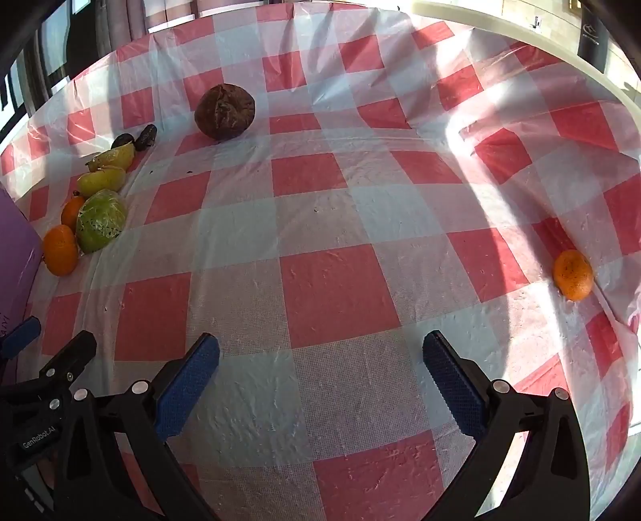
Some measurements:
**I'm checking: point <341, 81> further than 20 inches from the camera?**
Nope

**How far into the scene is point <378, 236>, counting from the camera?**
6.0 inches

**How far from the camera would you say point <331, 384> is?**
4.0 inches

